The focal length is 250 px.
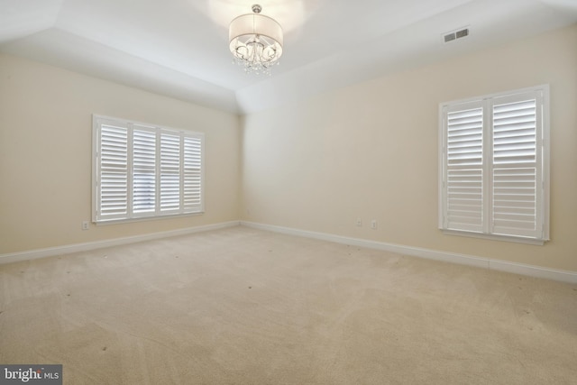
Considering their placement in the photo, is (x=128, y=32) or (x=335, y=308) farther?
(x=128, y=32)

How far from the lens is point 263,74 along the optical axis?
15.0 feet

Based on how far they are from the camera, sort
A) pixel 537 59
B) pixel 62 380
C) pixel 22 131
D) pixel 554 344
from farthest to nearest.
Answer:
pixel 22 131
pixel 537 59
pixel 554 344
pixel 62 380

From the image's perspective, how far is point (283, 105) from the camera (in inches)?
201

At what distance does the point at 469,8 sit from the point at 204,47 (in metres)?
3.22

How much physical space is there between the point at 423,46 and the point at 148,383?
4230 mm

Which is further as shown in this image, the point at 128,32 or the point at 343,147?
the point at 343,147

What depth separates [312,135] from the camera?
15.3ft

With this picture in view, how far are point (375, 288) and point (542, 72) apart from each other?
295cm

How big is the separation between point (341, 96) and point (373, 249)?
259cm

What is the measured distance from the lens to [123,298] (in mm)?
2254

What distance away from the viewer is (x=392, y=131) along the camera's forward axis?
3.74 metres

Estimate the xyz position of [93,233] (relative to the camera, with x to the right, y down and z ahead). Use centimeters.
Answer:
(-301, 63, 385)

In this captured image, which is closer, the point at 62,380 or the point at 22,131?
the point at 62,380

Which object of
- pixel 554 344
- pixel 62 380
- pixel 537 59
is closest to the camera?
pixel 62 380

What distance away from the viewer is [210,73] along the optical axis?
4375 mm

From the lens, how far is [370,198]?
3994 millimetres

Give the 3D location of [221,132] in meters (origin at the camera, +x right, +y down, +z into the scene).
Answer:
(-1.51, -1.34, 5.61)

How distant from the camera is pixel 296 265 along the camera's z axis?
3.20 m

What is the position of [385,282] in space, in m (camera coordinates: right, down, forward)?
(1.03, 0.96, 2.65)

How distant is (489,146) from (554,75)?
881 millimetres

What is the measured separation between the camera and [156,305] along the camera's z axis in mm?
2145

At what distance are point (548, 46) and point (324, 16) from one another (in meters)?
2.43
